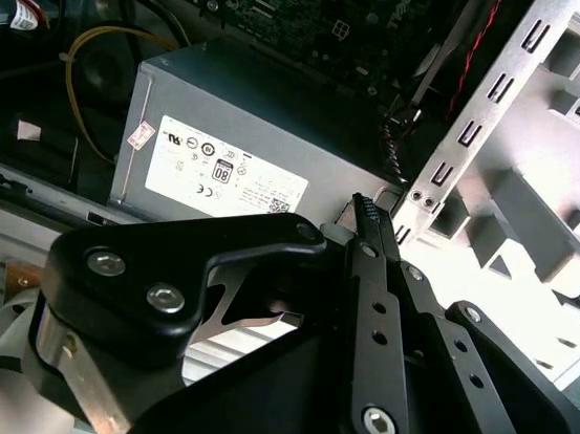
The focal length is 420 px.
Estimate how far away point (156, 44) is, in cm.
31.9
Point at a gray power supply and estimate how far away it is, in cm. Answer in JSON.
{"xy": [232, 135], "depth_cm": 20.4}
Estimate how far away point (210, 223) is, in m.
0.10
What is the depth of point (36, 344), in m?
0.08
